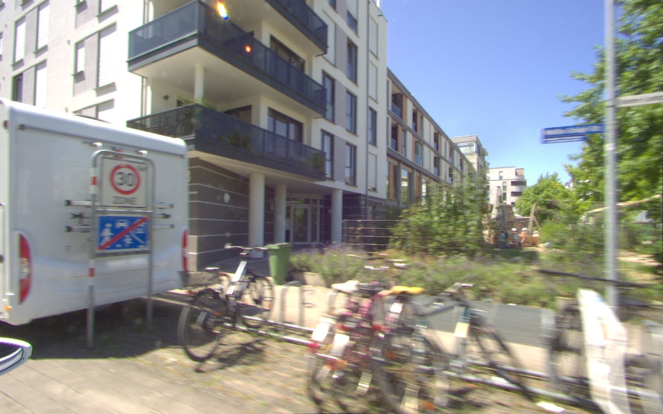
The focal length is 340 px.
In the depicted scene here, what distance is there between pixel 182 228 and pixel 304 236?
54.7 ft

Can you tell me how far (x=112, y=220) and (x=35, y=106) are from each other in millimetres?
1547

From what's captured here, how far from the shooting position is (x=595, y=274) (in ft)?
19.9

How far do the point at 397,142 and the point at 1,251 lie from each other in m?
27.7

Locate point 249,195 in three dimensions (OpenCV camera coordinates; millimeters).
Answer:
(-3524, -738, 14424)

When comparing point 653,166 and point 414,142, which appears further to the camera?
point 414,142

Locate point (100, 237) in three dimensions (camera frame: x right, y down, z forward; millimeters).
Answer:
(-2766, 278, 4048)

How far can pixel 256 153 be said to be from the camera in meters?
11.4

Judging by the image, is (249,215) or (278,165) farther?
(249,215)

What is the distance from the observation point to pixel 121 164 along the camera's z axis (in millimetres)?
4235

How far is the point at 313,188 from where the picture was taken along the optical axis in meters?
17.5

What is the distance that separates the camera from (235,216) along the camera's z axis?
13.0 metres

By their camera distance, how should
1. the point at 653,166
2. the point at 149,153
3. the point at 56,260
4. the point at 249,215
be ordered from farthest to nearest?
the point at 249,215, the point at 653,166, the point at 149,153, the point at 56,260

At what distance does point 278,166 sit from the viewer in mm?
12378

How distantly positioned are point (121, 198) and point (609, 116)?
11254mm

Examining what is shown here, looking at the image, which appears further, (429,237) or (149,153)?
(429,237)

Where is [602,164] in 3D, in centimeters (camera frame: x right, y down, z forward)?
(707, -122, 886)

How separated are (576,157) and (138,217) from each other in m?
10.5

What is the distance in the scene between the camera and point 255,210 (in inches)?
510

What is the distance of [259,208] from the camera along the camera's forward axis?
13.0 metres

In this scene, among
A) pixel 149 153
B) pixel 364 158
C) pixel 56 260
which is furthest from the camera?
pixel 364 158

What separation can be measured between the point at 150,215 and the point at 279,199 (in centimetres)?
1182

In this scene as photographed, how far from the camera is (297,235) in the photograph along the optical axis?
22397mm
